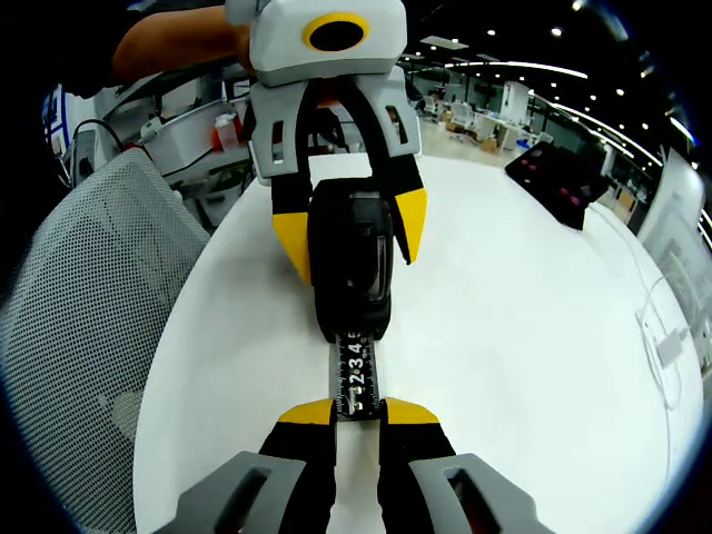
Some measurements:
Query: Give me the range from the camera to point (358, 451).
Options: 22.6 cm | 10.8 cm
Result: 10.8 cm
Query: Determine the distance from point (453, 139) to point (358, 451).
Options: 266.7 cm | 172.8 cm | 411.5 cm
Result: 411.5 cm
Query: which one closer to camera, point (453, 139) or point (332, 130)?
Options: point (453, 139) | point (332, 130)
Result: point (332, 130)
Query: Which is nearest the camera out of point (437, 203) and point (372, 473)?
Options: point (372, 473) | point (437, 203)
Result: point (372, 473)
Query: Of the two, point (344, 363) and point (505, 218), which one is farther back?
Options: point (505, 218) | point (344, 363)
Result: point (505, 218)
